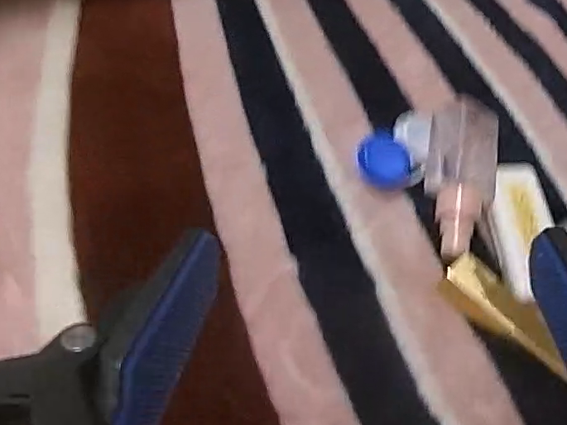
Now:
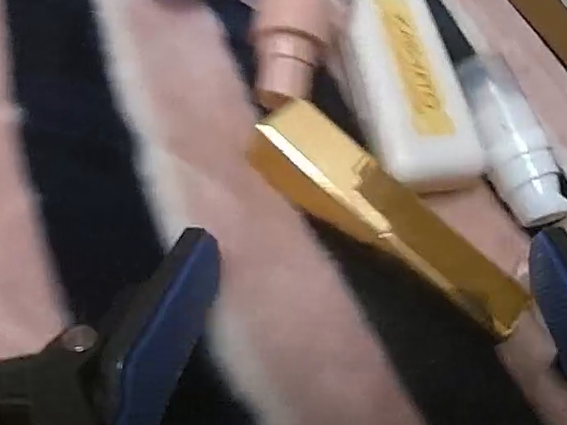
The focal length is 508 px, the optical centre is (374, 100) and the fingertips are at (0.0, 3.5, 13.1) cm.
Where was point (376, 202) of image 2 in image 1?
[508, 314]
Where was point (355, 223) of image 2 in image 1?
[498, 326]
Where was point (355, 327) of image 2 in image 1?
[496, 384]
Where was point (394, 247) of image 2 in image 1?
[518, 338]
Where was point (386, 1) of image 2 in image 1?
[514, 181]
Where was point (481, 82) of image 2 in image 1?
out of view
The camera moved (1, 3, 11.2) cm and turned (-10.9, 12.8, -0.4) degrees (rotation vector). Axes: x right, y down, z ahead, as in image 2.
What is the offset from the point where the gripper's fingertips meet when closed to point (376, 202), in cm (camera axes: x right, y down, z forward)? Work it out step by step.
Match in image 1: (508, 314)
Lens distortion: too large to triangulate
Depth: about 13.1 cm
Right of the camera = (x - centre x) * depth / focal length = (376 - 374) * 13.1 / 508 = 0.1 cm
Down from the camera = (y - centre y) * depth / focal length = (202 - 100) * 13.1 / 508 = 2.6 cm
From the fingertips = (right, down, depth) - fingertips = (0.1, 2.6, 13.1) - (0.0, 3.5, 13.1) = (0.1, -0.9, 0.0) cm
Between the fingers? yes
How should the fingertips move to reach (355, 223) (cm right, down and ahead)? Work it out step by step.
Match in image 1: (498, 326)
Lens distortion: too large to triangulate
Depth: about 13.0 cm
Right of the camera = (x - centre x) * depth / focal length = (355 - 374) * 13.0 / 508 = -0.5 cm
Down from the camera = (y - centre y) * depth / focal length = (223 - 100) * 13.0 / 508 = 3.1 cm
From the fingertips = (right, down, depth) - fingertips = (-0.5, 3.1, 13.0) - (0.0, 3.5, 13.1) = (-0.5, -0.4, -0.1) cm
Between the fingers? yes
